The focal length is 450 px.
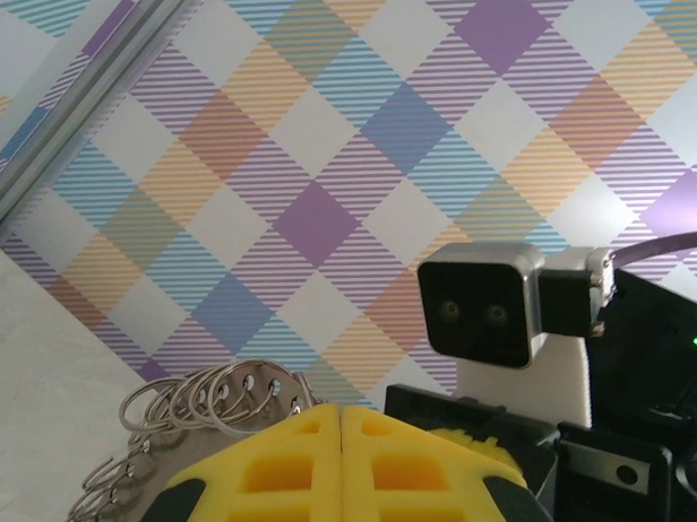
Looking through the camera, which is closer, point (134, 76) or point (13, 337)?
point (13, 337)

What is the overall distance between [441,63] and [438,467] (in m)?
0.60

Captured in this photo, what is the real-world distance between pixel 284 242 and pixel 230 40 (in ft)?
0.92

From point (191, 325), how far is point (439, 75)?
1.597ft

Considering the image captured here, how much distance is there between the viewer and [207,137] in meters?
0.60

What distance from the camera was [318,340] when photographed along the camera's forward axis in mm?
635

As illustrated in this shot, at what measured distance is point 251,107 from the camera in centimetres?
59.7

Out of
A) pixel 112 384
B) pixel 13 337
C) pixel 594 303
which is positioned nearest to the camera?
pixel 594 303

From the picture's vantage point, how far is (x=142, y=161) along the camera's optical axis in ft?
2.00

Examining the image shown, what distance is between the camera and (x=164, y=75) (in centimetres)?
59.3

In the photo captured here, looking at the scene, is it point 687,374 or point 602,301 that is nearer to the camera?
point 602,301

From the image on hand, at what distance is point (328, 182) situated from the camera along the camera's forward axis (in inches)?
23.92

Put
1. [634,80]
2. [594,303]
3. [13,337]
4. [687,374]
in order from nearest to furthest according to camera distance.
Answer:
[594,303] → [687,374] → [13,337] → [634,80]

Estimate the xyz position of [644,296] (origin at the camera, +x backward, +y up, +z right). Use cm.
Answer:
(-20.5, -1.6, 13.6)

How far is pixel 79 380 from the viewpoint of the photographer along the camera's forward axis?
1.589 ft

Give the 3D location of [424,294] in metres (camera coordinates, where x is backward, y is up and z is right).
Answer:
(-0.172, -0.013, 0.029)

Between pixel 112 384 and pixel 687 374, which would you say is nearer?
pixel 687 374

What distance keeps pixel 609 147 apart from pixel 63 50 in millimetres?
693

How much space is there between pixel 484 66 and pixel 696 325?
1.574 feet

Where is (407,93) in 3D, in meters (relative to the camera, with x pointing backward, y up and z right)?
(-0.590, 0.223, 0.079)

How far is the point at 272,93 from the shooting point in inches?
23.40

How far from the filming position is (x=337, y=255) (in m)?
0.62

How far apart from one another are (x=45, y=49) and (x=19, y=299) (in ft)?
0.95
